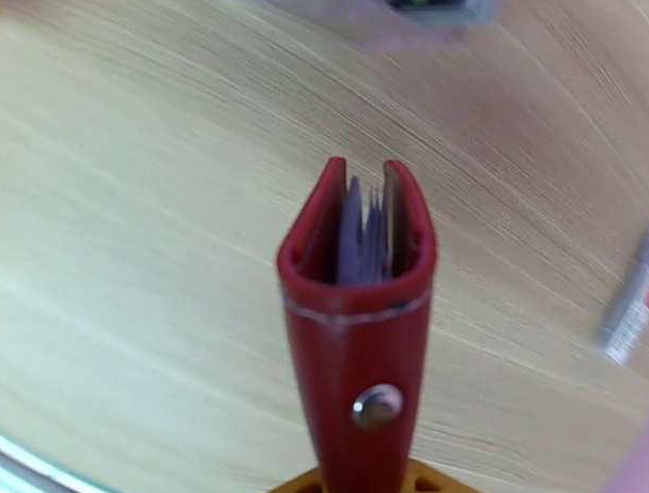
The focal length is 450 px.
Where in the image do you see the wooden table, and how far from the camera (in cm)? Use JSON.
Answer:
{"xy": [80, 275], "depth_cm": 21.1}

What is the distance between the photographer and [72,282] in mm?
210

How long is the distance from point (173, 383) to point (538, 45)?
302mm

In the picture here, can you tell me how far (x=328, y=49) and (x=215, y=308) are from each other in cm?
14.7

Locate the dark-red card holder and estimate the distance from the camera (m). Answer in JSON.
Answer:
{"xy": [356, 340], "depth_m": 0.048}

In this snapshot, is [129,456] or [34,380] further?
[129,456]

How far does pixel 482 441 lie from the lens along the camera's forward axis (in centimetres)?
29.9

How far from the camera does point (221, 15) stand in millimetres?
201

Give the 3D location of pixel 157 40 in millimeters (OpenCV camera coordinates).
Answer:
(-86, -103, 196)

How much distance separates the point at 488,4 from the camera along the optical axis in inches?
5.96

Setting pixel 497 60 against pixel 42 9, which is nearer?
pixel 42 9

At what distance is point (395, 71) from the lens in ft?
0.74

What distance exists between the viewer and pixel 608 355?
291 mm

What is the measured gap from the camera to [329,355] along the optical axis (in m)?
0.05

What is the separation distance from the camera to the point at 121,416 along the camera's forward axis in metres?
0.23

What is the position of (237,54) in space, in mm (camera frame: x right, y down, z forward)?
(-45, -96, 207)

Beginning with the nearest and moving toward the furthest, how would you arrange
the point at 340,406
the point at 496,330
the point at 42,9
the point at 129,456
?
the point at 340,406, the point at 42,9, the point at 129,456, the point at 496,330

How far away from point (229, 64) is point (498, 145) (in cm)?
16.0

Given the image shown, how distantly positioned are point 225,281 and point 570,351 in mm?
258
